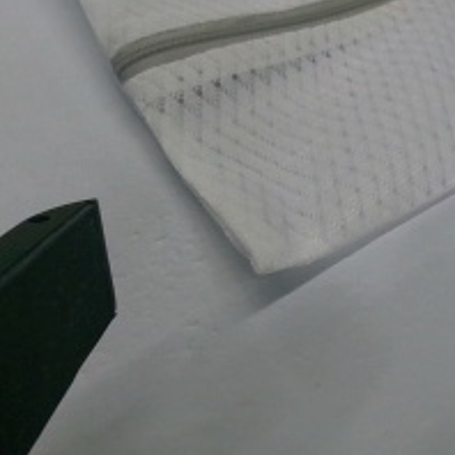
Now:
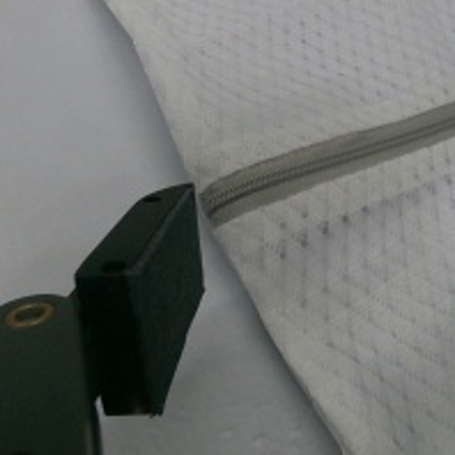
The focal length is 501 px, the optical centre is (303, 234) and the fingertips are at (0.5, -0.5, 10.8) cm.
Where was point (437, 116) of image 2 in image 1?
[320, 7]
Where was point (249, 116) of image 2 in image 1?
[153, 1]
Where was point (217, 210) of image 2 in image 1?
[124, 69]
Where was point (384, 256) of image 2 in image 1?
[270, 107]
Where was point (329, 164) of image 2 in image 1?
[222, 35]
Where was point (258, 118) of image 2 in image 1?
[161, 2]
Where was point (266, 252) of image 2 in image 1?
[166, 98]
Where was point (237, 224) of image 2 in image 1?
[142, 77]
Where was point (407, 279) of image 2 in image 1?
[289, 124]
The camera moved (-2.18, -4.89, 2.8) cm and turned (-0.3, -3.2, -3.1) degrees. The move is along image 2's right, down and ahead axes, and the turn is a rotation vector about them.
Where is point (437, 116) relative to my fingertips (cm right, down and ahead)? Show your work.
Same point in image 1: (320, 7)
Lens distortion: small
With the camera's turn undone = (320, 7) rotated by (0.3, 3.2, 3.1) degrees = (361, 5)
Parallax in y = 5 − 116 = -111 px
Pixels from centre = 5 − 234 = -229 px
Depth = (focal length × move down − pixels from centre × move ahead) ÷ parallax = (501 × (-4.89) − (-229) × 2.8) ÷ (-111) = (-2449.89 − (-641.2)) ÷ (-111) = -1808.69 ÷ (-111) = 16.3 cm
Right of the camera = (x − centre x) × depth ÷ focal length = (437 − 303) × 16.3 ÷ 501 = 4.4 cm
Down from the camera = (y − centre y) × depth ÷ focal length = (116 − 234) × 16.3 ÷ 501 = -3.8 cm
Offset = (right, down, depth) − fingertips = (4.4, -3.8, 16.3) − (0.5, -0.5, 10.8) = (3.9, -3.3, 5.5) cm
Would closing now pinch that exact spot? no
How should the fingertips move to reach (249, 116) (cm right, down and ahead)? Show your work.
Same point in image 1: (153, 1)
Lens distortion: small
With the camera's turn undone = (153, 1) rotated by (0.3, 3.2, 3.1) degrees = (195, -6)
Parallax in y = -6 − 116 = -122 px
Pixels from centre = -6 − 234 = -240 px
Depth = (focal length × move down − pixels from centre × move ahead) ÷ parallax = (501 × (-4.89) − (-240) × 2.8) ÷ (-122) = (-2449.89 − (-672)) ÷ (-122) = -1777.89 ÷ (-122) = 14.6 cm
Right of the camera = (x − centre x) × depth ÷ focal length = (249 − 303) × 14.6 ÷ 501 = -1.6 cm
Down from the camera = (y − centre y) × depth ÷ focal length = (116 − 234) × 14.6 ÷ 501 = -3.4 cm
Offset = (right, down, depth) − fingertips = (-1.6, -3.4, 14.6) − (0.5, -0.5, 10.8) = (-2.1, -2.9, 3.8) cm
Would closing now pinch that exact spot? no
